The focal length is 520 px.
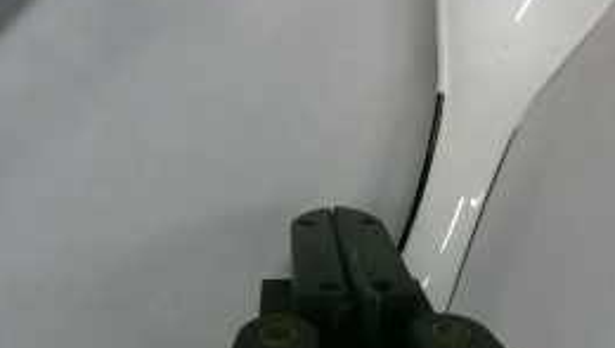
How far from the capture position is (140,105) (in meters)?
0.12

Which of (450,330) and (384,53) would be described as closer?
(450,330)

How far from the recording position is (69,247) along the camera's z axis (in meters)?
0.11

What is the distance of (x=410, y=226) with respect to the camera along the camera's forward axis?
0.12 meters

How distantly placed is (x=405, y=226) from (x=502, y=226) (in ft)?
0.07

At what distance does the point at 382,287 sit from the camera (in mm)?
75

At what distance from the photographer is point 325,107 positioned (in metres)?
0.12

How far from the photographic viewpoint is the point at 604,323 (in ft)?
0.40

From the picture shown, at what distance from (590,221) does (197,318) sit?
9.4 cm

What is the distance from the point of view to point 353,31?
12.1cm

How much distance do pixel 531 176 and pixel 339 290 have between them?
6.9 cm

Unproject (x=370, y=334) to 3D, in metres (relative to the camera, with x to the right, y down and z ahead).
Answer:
(0.009, 0.023, 0.073)

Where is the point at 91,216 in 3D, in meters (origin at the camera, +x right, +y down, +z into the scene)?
(-0.048, 0.009, 0.111)

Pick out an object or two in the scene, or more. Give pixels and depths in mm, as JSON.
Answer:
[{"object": "white spoon", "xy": [502, 74], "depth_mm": 124}]

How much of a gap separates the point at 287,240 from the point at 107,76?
5.4cm

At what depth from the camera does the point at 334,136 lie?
11.9 cm

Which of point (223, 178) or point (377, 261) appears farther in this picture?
point (223, 178)
